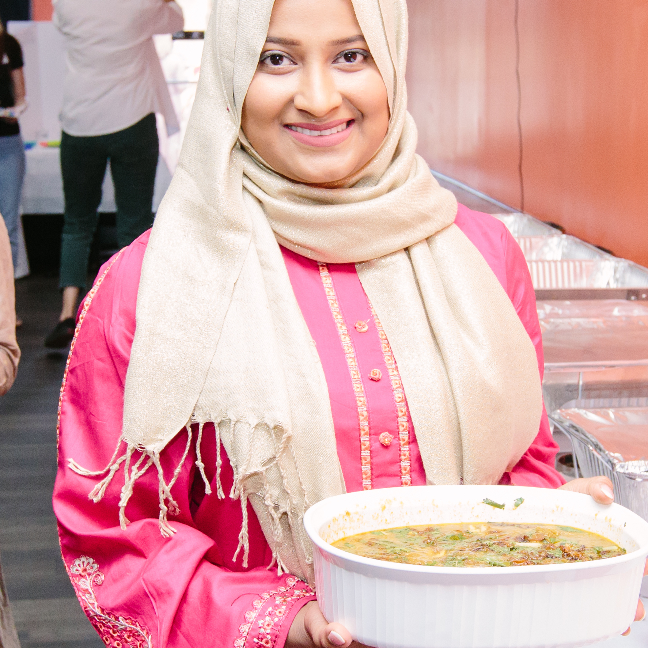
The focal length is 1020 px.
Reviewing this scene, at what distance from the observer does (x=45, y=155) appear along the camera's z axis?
626 cm

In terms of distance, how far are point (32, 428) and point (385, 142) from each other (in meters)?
2.97

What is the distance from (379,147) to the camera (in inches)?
39.7

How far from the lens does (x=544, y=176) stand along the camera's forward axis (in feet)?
11.3

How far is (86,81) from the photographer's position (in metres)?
4.35

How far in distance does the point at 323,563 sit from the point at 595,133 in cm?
244

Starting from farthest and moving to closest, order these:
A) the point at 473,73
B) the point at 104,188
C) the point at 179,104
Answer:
the point at 179,104 > the point at 104,188 > the point at 473,73

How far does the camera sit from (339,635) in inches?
30.2

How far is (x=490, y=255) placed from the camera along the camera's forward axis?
3.55ft

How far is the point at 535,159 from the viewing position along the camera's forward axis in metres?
3.51

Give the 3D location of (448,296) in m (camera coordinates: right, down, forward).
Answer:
(0.13, -0.03, 1.02)

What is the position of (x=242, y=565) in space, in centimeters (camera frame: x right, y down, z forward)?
(-8, 23, 98)

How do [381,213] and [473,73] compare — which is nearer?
[381,213]

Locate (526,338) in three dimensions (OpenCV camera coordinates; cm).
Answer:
(21, 2, 104)

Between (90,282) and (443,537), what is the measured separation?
4.76 meters

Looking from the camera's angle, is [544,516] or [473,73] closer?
[544,516]

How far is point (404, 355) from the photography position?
38.8 inches

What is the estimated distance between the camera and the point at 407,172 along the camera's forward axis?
104cm

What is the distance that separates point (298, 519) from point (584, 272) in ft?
5.94

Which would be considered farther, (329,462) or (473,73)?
(473,73)

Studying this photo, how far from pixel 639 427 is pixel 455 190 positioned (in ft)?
10.1

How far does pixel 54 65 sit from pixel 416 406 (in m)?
6.81

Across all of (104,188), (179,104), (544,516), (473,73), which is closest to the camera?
(544,516)
